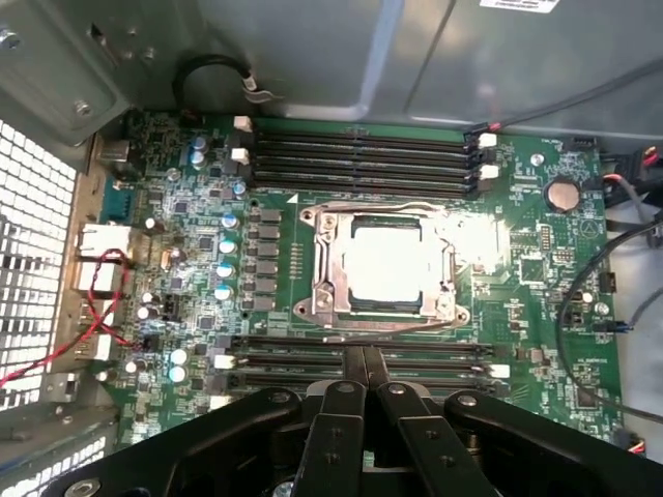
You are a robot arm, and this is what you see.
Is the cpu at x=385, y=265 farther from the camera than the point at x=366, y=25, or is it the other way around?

the cpu at x=385, y=265

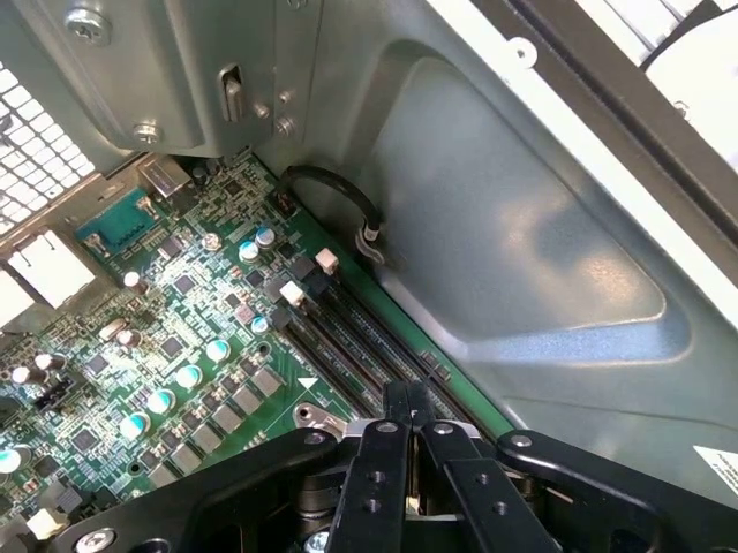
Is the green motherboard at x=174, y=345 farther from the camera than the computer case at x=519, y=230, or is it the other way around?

the green motherboard

